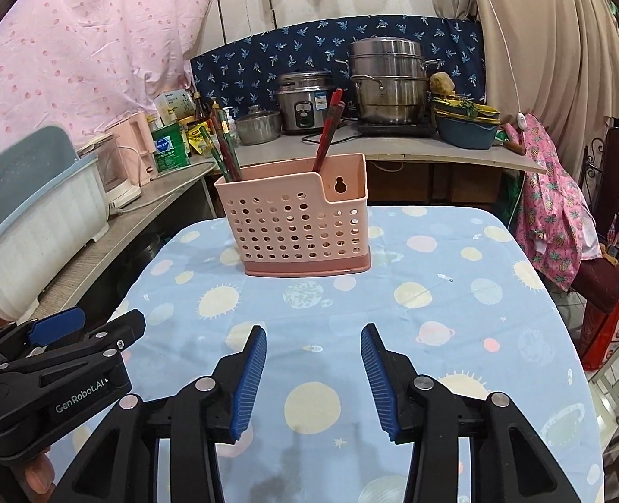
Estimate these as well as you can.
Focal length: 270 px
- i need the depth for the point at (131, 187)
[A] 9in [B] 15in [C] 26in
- C
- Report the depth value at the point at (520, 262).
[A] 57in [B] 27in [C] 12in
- C
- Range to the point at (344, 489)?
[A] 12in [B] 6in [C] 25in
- B
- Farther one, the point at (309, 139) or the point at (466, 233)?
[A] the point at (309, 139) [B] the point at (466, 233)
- A
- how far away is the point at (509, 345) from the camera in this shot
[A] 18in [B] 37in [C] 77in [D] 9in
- D
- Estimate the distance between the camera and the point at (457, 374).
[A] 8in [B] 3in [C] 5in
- A
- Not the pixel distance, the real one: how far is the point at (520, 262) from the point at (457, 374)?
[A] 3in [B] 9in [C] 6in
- B
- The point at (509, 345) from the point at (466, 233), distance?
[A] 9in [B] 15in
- A
